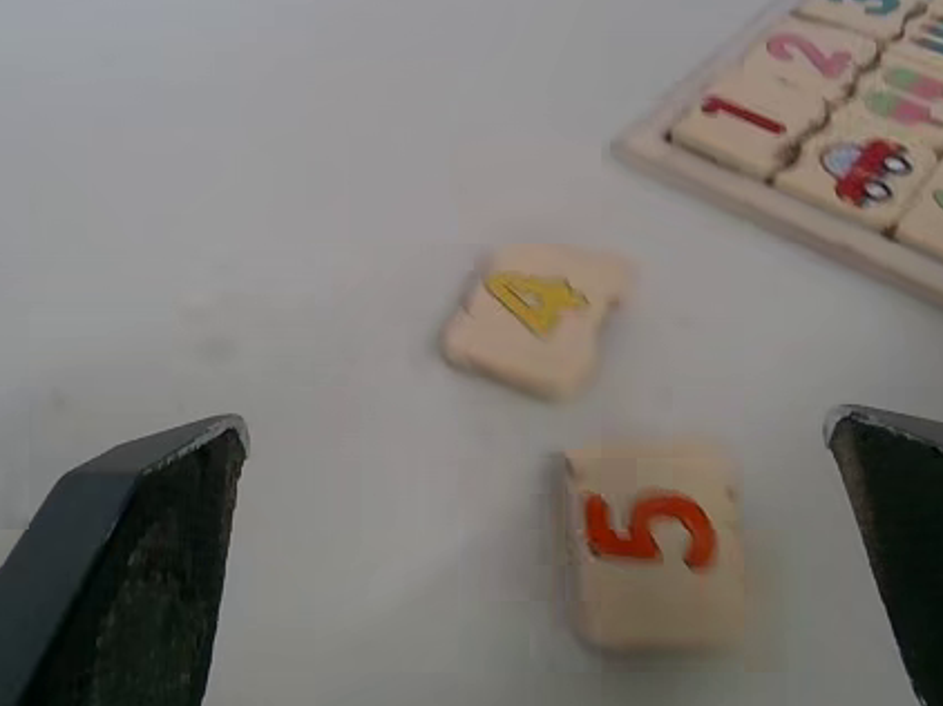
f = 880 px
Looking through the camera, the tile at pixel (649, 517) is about 14.2 centimetres away.
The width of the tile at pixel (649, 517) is 2.7 centimetres.
